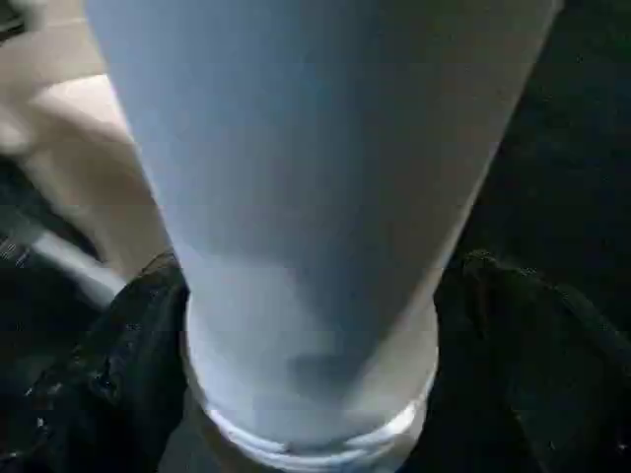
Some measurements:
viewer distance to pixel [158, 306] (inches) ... 2.8
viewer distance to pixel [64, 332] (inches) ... 5.7
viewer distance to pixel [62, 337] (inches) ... 5.7
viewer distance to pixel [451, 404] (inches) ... 5.4
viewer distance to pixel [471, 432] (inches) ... 5.2
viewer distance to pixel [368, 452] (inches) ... 2.9
